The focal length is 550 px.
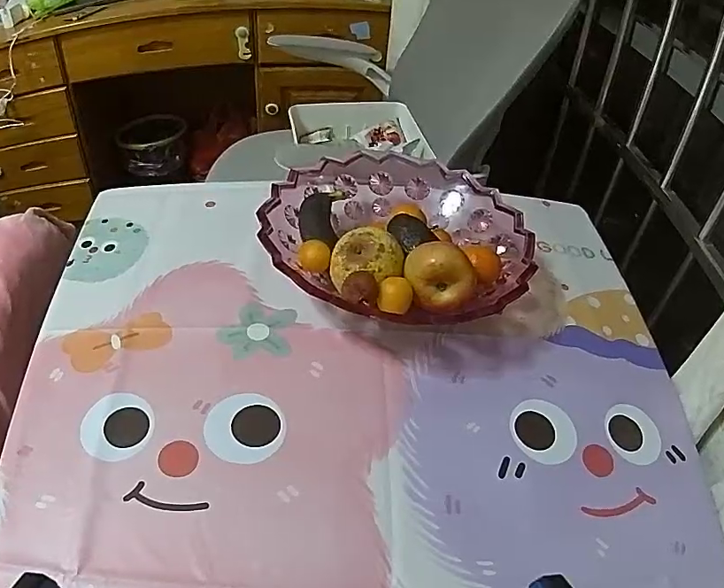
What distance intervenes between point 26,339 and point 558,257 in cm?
74.6

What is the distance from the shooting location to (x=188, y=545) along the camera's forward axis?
350mm

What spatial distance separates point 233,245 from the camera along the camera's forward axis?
0.590 metres

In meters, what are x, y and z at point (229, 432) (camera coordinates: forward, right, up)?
(0.423, -0.107, -0.111)

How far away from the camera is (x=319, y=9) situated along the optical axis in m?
1.190

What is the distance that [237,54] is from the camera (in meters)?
1.240

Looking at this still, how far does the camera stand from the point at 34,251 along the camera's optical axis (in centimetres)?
77.2

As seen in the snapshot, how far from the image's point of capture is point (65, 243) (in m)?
0.867

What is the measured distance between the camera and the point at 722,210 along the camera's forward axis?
1.934 feet

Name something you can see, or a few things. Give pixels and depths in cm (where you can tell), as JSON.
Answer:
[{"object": "purple scalloped plastic bowl", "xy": [512, 290], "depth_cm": 48.1}, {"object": "barred window", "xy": [715, 73]}, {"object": "apple", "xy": [441, 274], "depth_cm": 46.5}, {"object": "wooden desk", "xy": [149, 56], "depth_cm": 120.4}, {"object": "avocado", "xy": [412, 233], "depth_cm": 52.9}, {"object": "dark banana", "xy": [317, 215], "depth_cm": 55.2}]

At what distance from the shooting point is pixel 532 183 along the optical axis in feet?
3.766

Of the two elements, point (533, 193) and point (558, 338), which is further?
point (533, 193)

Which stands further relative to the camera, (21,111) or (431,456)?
(21,111)

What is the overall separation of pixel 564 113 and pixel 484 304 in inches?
27.04

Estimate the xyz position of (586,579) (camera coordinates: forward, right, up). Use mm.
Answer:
(360, 185, -209)

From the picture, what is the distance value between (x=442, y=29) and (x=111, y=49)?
2.586ft

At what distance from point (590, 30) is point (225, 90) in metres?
1.168

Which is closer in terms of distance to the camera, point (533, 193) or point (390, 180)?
point (390, 180)
